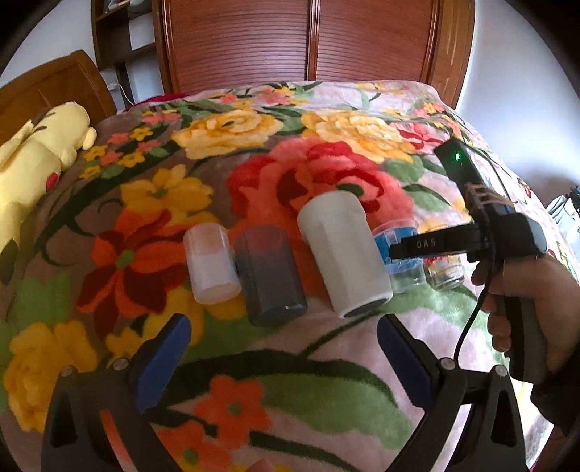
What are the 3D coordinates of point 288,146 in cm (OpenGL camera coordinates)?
(-0.1, 19.6, -41.2)

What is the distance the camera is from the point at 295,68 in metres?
0.807

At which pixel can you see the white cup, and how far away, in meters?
(344, 254), 0.222 meters

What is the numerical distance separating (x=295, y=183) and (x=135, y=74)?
1116mm

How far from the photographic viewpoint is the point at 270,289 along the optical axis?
21.9 cm

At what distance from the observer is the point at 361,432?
17.9cm

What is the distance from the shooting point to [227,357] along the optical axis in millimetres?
217

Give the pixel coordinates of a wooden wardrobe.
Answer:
(308, 40)

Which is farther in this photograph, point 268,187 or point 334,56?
point 334,56

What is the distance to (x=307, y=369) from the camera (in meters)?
0.216

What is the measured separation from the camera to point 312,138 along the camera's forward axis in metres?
0.436

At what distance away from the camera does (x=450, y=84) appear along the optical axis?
118.2 cm

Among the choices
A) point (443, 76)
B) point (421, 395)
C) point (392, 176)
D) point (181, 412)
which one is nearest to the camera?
point (421, 395)

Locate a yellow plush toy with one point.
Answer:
[33,163]

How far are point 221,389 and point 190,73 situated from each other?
1034 mm

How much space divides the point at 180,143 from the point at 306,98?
37.7cm

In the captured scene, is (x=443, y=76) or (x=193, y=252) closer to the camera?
(x=193, y=252)

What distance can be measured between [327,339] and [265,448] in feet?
0.408

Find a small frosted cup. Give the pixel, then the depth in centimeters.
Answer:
(210,265), 22.5 centimeters

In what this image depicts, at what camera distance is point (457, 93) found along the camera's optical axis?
4.091 ft

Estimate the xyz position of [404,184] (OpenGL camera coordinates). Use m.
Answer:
(0.198, 0.120, -0.377)
